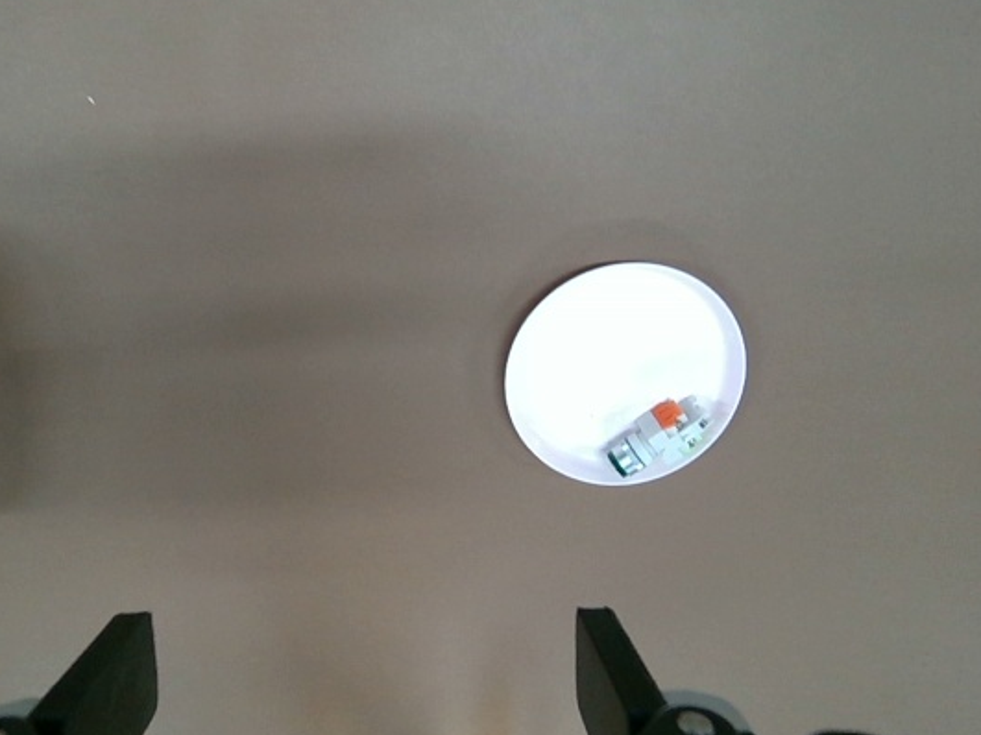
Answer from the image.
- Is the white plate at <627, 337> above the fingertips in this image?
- yes
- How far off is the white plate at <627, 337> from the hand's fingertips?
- 437 mm
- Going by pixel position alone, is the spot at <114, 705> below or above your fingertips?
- below
